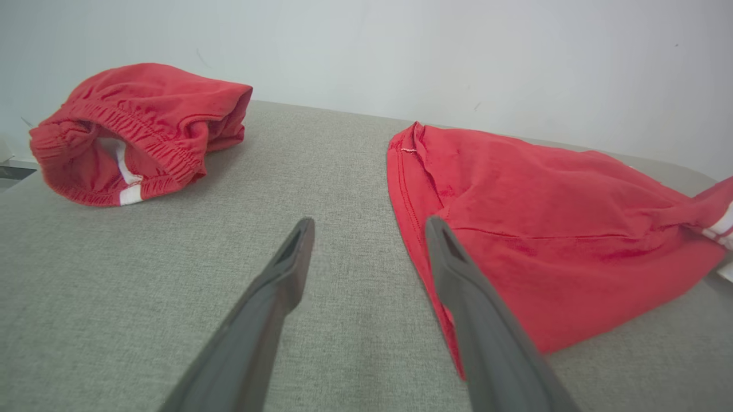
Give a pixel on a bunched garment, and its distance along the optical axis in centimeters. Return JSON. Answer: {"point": [143, 126], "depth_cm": 19.7}
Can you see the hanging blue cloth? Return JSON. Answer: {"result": false}
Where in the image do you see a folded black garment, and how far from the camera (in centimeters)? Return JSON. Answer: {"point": null, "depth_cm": null}
